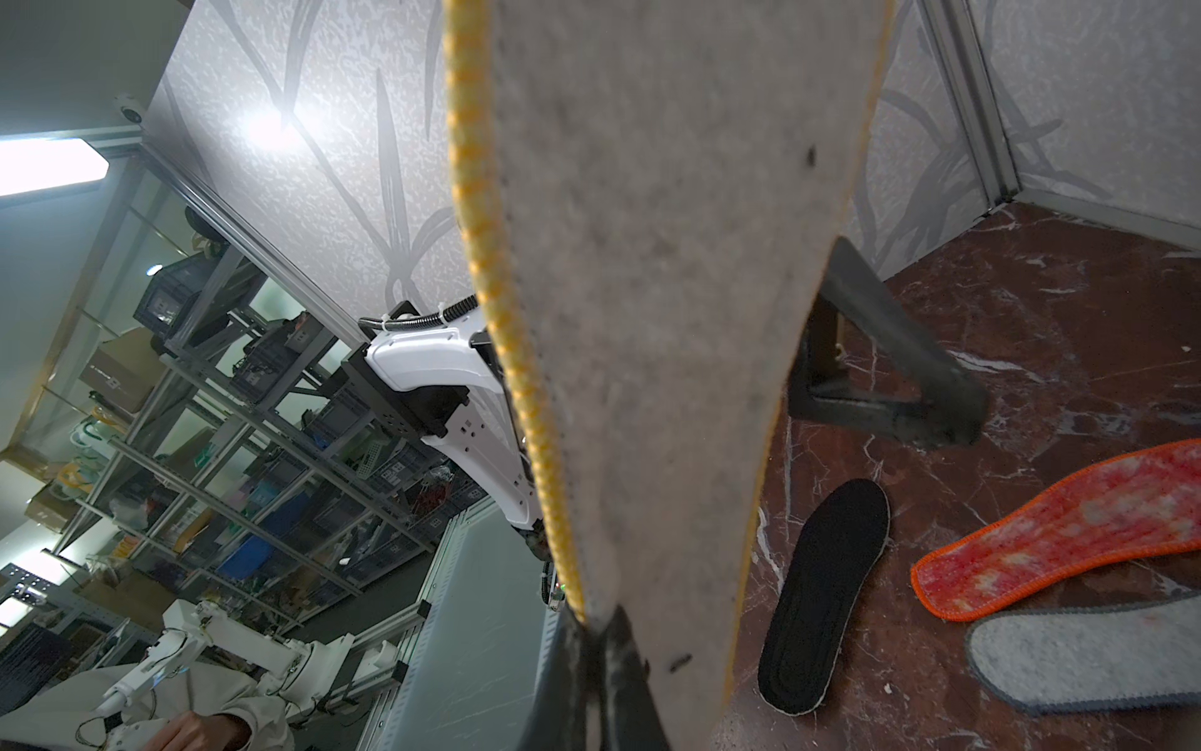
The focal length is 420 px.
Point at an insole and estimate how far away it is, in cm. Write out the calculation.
Position in the image: (844, 533)
Opposite edges: (775, 706), (866, 479)
Size in pixels = √((866 − 775)² + (706 − 479)²) = 245 px
Real size ≈ 23.4 cm
Depth = focal length × real size ÷ size in pixels = 420 × 23.4 ÷ 245 = 40.1 cm
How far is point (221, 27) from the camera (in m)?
0.645
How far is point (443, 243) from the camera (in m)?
0.777
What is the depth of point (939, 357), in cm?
10.9
